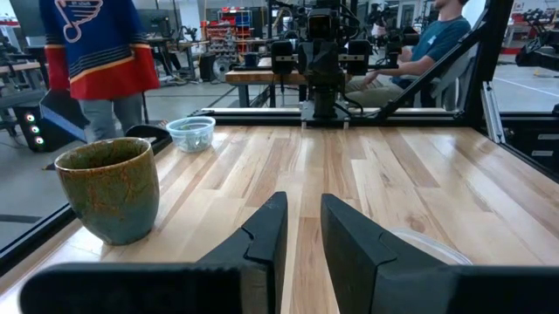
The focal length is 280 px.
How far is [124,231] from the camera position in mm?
333

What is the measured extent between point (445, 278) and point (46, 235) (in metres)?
0.469

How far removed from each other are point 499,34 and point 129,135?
838 millimetres

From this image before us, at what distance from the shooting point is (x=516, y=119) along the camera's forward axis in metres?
0.647

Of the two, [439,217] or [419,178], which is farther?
[419,178]

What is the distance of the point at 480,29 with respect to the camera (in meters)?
0.601

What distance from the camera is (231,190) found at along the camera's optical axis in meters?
0.464

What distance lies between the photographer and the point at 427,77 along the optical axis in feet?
2.158

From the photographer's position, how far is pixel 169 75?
4792 mm

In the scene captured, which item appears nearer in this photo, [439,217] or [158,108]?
[439,217]

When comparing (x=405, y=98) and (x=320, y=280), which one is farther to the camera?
(x=405, y=98)

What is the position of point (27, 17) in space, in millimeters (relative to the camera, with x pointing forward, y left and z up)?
(3062, 2773, 1553)

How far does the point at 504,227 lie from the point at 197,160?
20.13 inches

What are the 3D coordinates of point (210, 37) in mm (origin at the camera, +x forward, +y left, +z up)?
(4628, 1162, 1994)

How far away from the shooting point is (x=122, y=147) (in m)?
0.367

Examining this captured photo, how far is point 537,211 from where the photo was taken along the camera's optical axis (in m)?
0.384

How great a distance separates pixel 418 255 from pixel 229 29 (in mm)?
5104
